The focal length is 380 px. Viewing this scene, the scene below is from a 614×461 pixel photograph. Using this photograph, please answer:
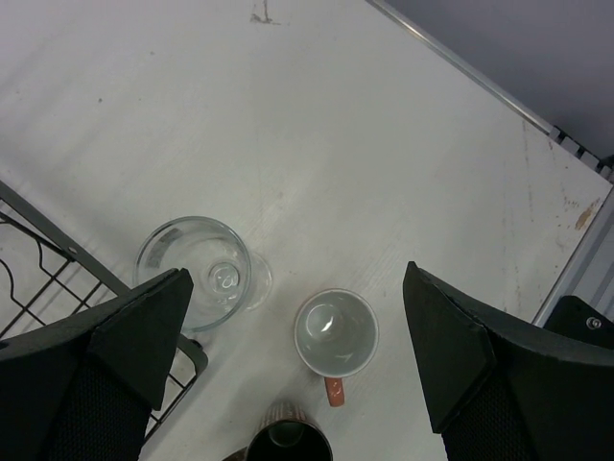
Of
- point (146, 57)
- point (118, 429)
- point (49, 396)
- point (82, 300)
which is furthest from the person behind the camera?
point (146, 57)

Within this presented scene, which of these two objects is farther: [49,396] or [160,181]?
[160,181]

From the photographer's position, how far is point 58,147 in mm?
378

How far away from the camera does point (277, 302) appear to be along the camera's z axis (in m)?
0.379

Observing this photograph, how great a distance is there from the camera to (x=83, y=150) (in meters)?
0.381

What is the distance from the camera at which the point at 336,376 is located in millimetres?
292

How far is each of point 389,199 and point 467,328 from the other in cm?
31.9

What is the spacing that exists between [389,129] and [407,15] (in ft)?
0.540

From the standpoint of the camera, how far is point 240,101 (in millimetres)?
405

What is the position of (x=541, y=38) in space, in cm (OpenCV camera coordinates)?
(24.5, -20.8, 39.6)

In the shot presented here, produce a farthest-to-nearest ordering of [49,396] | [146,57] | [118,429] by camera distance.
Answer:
1. [146,57]
2. [118,429]
3. [49,396]

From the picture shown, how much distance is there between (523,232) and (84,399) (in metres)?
0.441

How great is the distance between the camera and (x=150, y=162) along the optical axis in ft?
1.265

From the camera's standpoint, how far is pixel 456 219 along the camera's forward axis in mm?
410

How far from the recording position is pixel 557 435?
0.065 m

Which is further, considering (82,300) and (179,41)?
(179,41)

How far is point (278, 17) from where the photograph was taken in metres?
0.423

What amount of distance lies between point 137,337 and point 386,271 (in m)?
0.314

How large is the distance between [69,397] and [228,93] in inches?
14.86

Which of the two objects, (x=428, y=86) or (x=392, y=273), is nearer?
(x=392, y=273)

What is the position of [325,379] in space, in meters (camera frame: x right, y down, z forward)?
(0.011, 0.123, 0.314)

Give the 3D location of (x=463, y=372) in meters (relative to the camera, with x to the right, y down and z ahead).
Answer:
(0.039, 0.036, 0.097)

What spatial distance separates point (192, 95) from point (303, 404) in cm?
34.1
